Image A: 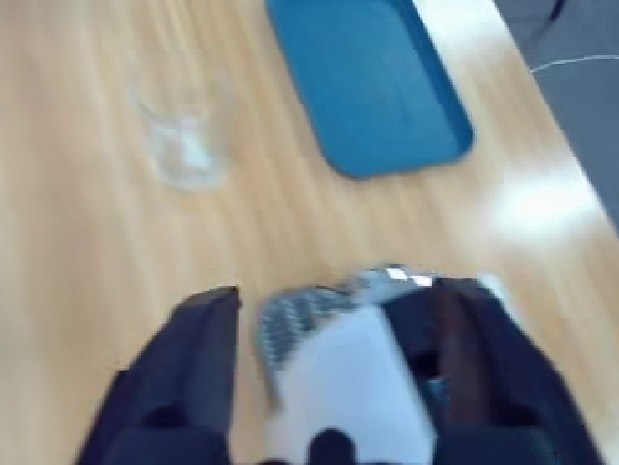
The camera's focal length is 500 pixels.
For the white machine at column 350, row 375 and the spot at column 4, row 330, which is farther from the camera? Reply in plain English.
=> Seen from the camera, of the white machine at column 350, row 375 and the spot at column 4, row 330 the further one is the spot at column 4, row 330.
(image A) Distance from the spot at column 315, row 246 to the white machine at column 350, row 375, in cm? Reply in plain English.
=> The estimated distance from the spot at column 315, row 246 to the white machine at column 350, row 375 is 25.5cm.
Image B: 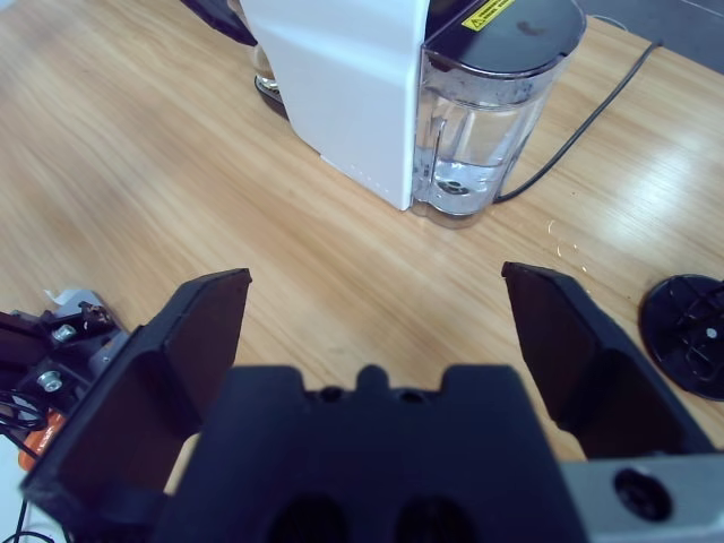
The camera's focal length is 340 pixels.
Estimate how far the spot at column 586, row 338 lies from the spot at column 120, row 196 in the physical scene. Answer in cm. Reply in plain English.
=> Measured point to point, the spot at column 120, row 196 and the spot at column 586, row 338 are 47.3cm apart.
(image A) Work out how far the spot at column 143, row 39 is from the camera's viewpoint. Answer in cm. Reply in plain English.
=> The picture puts the spot at column 143, row 39 at a depth of 50.3cm.
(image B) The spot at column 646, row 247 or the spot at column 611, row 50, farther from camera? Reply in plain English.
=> Depth comparison of the spot at column 646, row 247 and the spot at column 611, row 50: the farther is the spot at column 611, row 50.
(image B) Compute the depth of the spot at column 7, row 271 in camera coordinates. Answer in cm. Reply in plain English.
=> In camera coordinates, the spot at column 7, row 271 has a depth of 35.7cm.
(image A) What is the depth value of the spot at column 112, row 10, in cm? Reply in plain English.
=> The camera sees the spot at column 112, row 10 at a depth of 50.9cm.
